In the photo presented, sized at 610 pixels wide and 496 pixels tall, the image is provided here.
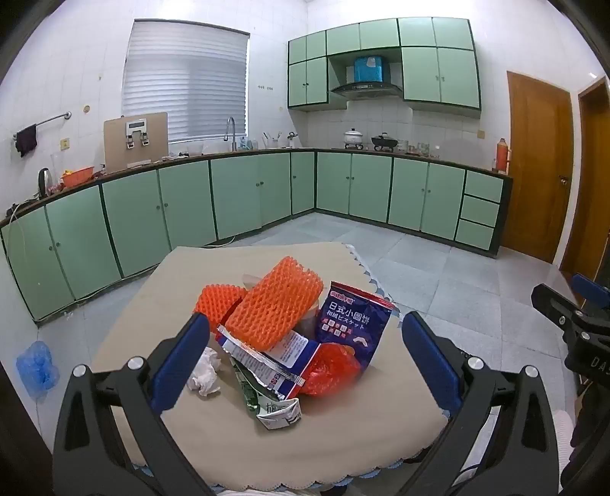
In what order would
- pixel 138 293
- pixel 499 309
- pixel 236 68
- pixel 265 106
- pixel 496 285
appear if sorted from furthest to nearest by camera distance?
pixel 265 106, pixel 236 68, pixel 496 285, pixel 499 309, pixel 138 293

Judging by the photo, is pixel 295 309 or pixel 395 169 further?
pixel 395 169

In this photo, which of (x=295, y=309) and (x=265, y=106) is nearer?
(x=295, y=309)

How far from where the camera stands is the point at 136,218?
1272mm

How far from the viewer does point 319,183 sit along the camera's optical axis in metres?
2.696

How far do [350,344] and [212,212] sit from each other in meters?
1.741

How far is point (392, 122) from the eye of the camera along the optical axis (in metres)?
2.343

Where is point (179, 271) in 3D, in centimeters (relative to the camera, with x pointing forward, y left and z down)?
(54.9, 33.5, 5.3)

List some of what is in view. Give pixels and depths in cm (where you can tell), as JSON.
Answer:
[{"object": "crumpled white tissue", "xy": [203, 375], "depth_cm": 25.0}, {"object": "orange-red plastic bag", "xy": [329, 368], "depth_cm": 24.9}, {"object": "beige-covered table", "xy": [343, 438], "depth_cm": 20.3}, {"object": "dark blue biscuit packet", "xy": [352, 326], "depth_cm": 30.0}, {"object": "blue plastic bag", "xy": [36, 368]}]

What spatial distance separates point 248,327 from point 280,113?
302.3cm

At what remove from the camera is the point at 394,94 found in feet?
6.745

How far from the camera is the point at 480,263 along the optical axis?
162.2 centimetres

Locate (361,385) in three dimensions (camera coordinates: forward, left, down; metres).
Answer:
(0.275, -0.075, 0.182)

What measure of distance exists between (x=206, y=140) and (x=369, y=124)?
1.903 metres

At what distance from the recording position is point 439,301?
123.0cm

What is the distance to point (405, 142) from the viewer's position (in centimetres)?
199.6

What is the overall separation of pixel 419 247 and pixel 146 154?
2377 millimetres

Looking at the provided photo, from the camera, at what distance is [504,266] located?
5.070 ft
